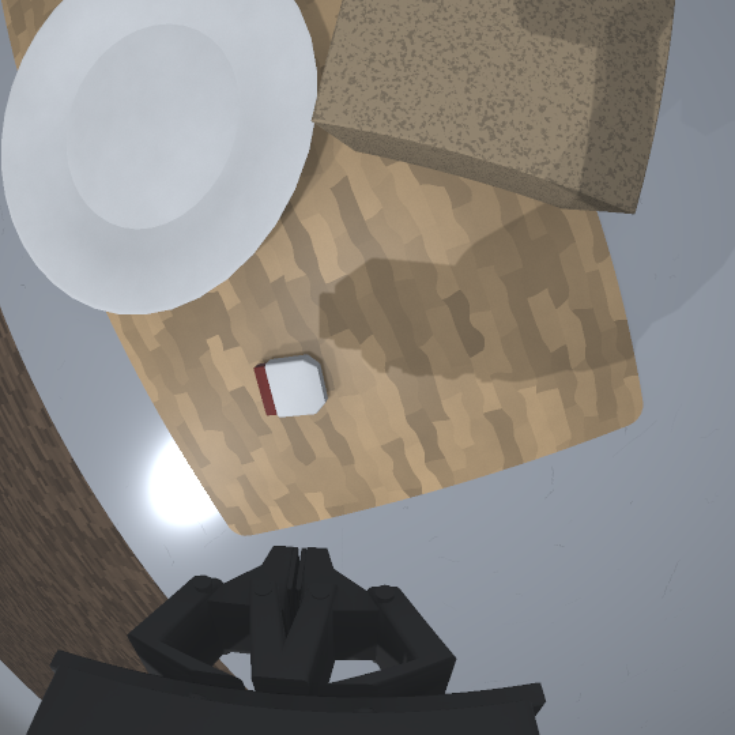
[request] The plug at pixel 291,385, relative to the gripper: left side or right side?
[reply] left
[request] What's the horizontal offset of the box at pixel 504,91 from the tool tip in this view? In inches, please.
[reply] 2.3 right
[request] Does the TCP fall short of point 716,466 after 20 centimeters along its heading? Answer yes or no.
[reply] No
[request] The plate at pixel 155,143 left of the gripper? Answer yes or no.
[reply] Yes
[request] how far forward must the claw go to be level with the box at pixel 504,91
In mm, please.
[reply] 43
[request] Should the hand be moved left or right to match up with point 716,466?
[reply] right
